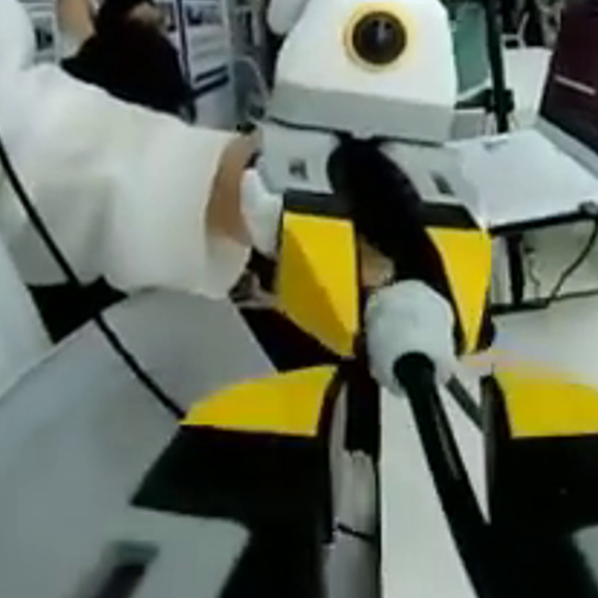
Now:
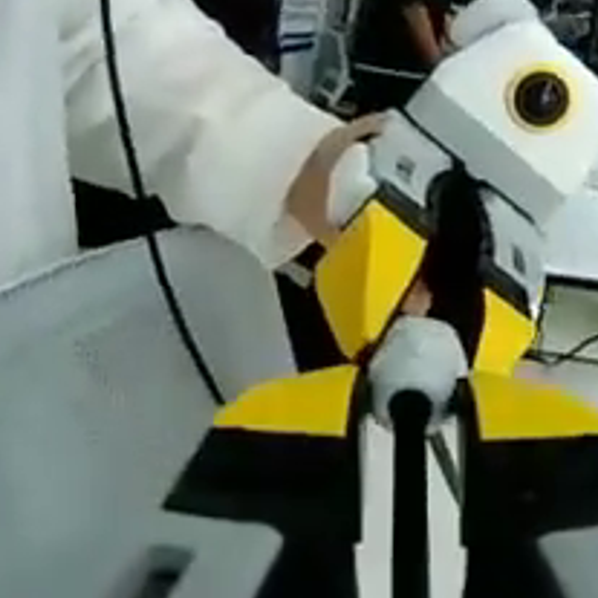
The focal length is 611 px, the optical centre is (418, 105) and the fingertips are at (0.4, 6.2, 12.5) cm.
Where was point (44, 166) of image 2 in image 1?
out of view
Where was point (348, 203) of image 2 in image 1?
[267, 226]
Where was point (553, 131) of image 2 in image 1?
[403, 61]
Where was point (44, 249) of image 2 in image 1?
[15, 359]
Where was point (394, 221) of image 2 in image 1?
[312, 219]
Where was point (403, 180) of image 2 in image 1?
[302, 180]
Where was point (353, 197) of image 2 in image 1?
[269, 219]
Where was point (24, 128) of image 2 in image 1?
out of view
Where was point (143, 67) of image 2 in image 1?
[41, 152]
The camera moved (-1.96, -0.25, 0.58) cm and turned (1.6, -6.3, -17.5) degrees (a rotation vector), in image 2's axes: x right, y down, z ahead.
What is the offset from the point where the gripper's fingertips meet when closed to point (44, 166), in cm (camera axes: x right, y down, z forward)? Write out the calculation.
In image 1: out of view, so can't triangulate
Depth ≈ 25.5 cm
Right of the camera ≈ -18.1 cm
Down from the camera ≈ 2.9 cm
From the fingertips = (right, down, depth) − fingertips = (-18.1, 2.9, 25.5) − (0.4, 6.2, 12.5) = (-18.5, -3.3, 13.0) cm
Between the fingers? no
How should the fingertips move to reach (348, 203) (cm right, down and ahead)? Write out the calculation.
In image 1: (267, 226)
Lens distortion: too large to triangulate
Depth ≈ 19.8 cm
Right of the camera = (x − centre x) × depth / focal length = (348 − 418) × 19.8 / 611 = -2.3 cm
Down from the camera = (y − centre y) × depth / focal length = (203 − 105) × 19.8 / 611 = 3.2 cm
From the fingertips = (right, down, depth) − fingertips = (-2.3, 3.2, 19.8) − (0.4, 6.2, 12.5) = (-2.7, -3.0, 7.3) cm
Between the fingers? no
